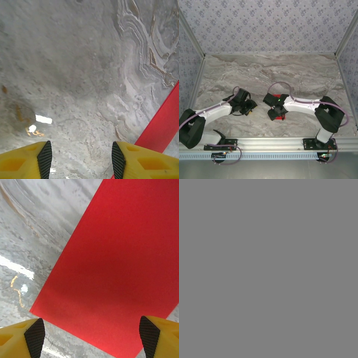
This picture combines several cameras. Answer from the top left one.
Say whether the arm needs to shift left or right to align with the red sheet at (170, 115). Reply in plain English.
The side of the gripper that the red sheet at (170, 115) is on is the right.
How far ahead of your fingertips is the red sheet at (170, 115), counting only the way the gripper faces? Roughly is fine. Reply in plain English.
Along where the gripper points, the separation between its tips and the red sheet at (170, 115) is 11 cm.
